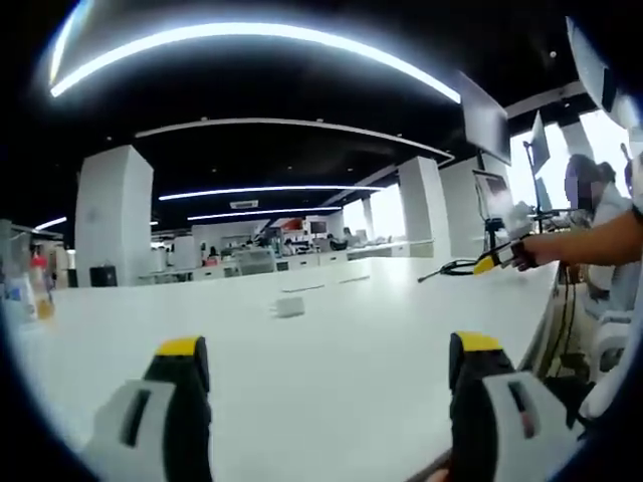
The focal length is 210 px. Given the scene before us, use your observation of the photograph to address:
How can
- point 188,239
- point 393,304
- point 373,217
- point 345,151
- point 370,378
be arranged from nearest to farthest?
1. point 370,378
2. point 393,304
3. point 188,239
4. point 345,151
5. point 373,217

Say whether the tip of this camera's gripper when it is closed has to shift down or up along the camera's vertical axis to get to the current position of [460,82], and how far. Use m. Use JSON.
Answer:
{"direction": "up", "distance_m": 0.711}

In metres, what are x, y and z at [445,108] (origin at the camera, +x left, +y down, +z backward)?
(-1.997, -2.186, -2.623)

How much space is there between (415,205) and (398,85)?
2844mm

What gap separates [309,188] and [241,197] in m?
1.892

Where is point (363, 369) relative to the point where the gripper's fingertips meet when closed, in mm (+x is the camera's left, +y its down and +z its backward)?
(-40, 82, -61)

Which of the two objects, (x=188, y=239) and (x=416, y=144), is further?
(x=416, y=144)

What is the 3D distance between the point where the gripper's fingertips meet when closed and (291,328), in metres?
0.225

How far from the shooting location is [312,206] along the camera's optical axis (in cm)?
612.3

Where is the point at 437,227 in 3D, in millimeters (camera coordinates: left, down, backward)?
(-2420, -266, -4156)

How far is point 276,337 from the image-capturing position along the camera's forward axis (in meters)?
0.287

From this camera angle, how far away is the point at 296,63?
5.629 feet

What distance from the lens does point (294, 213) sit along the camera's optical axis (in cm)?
616.4

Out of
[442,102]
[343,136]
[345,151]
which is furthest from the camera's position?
[345,151]

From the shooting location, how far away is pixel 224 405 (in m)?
0.127

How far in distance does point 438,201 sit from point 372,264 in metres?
4.097

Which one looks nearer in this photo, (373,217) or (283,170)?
(283,170)

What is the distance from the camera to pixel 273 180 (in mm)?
4949

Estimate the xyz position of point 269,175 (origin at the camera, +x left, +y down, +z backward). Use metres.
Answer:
(1.310, -1.498, -4.652)

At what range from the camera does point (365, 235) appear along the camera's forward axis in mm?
6160

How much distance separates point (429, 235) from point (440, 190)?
1.164m

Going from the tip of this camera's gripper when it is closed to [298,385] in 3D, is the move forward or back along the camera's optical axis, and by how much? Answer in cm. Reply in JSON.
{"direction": "forward", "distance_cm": 4.3}

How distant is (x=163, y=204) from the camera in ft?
14.724

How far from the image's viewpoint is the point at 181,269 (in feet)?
6.901

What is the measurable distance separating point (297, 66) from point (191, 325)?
2.553 metres

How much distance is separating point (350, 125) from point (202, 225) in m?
4.698

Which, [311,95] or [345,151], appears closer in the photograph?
[311,95]
